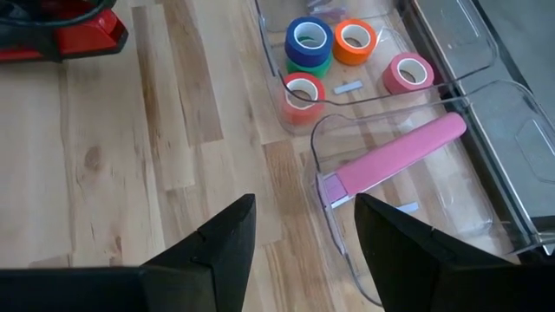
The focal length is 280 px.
Question: Are you pointing at the blue roll closely enough that the miss is under 4 cm? True or false?
Answer: false

Question: Are you pointing at the pink stapler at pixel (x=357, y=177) closely enough that the miss is under 4 cm? True or false?
Answer: false

Question: What is the forward (approach-axis) distance from the jaw tips to the pink stapler?
Answer: Still 17.3 cm.

Question: What forward distance along the approach axis separates the fingertips from the blue roll?
Answer: About 27.8 cm, forward only.

